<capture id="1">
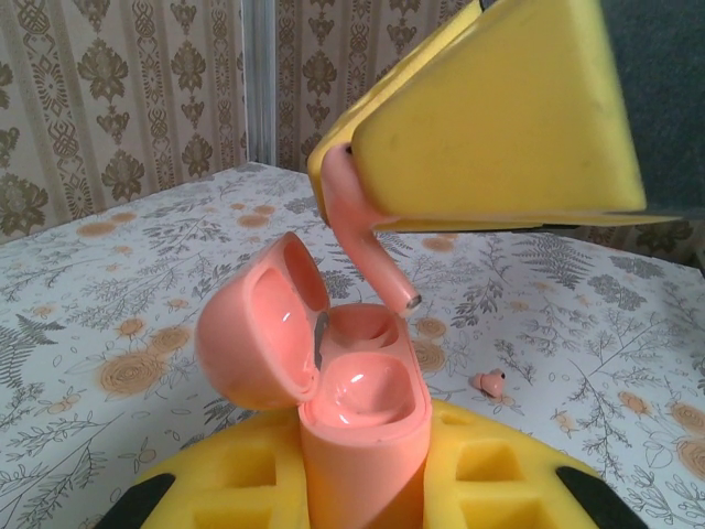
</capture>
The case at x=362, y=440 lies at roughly 6.0 centimeters from the camera.
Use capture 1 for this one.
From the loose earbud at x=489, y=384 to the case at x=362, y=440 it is 27.8 centimeters.
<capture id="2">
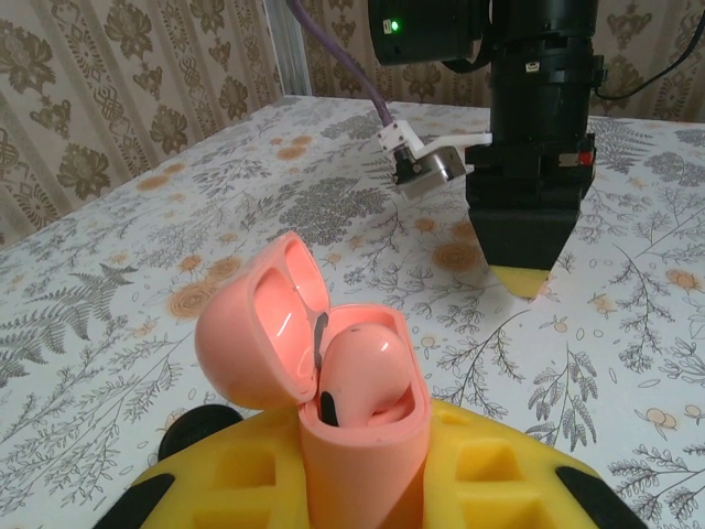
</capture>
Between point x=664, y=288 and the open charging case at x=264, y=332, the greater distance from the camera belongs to point x=664, y=288.
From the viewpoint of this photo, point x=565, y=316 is 29.4 centimeters away.
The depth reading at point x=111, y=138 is 57.0 centimeters.
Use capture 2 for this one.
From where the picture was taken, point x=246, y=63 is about 73.5 centimeters away.
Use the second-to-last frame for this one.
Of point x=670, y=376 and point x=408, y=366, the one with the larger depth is point x=670, y=376.
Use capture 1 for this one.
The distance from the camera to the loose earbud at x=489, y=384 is 31.3 centimeters.
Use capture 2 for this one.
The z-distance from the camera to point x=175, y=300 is 35.7 centimeters.
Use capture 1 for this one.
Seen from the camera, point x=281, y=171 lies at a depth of 74.6 centimeters.
